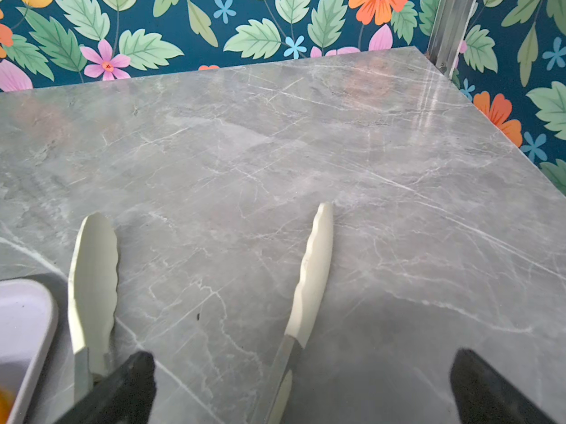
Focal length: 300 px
Give the depth of point (475,413) relative to the camera. (in centimeters)
Answer:
8.2 cm
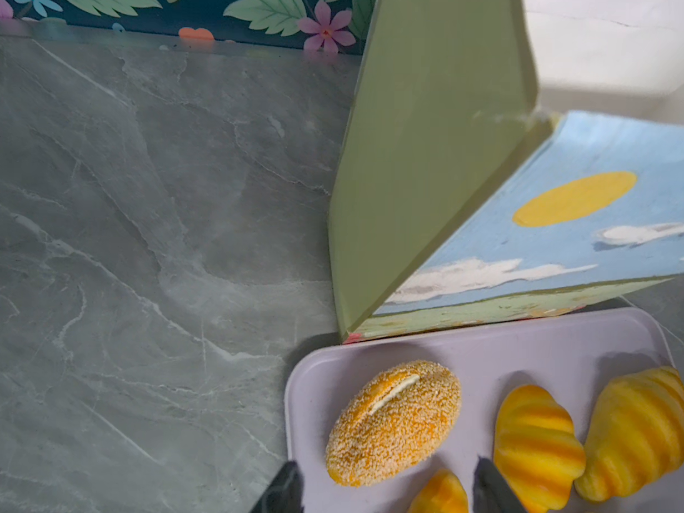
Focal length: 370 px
Give the depth of point (30,158) relative to the camera. (in centimeters)
Answer:
32.8 cm
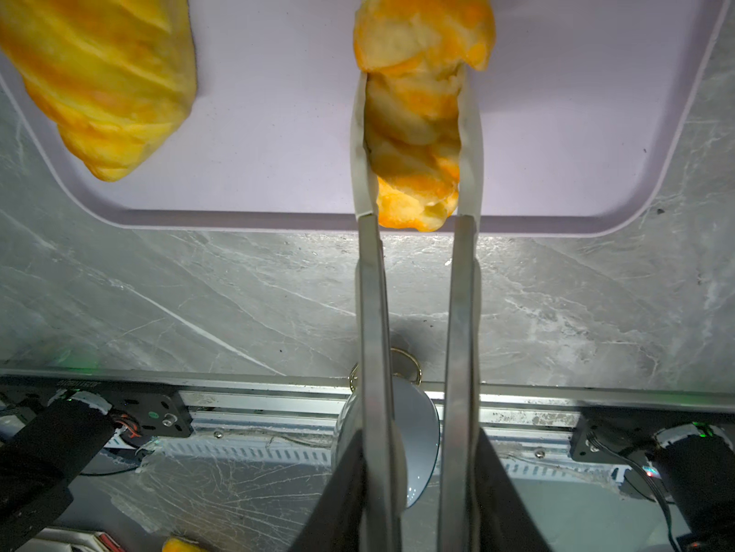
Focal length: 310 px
Give the depth of point (537,512) relative to the camera. (in centimeters)
Answer:
36.4 cm
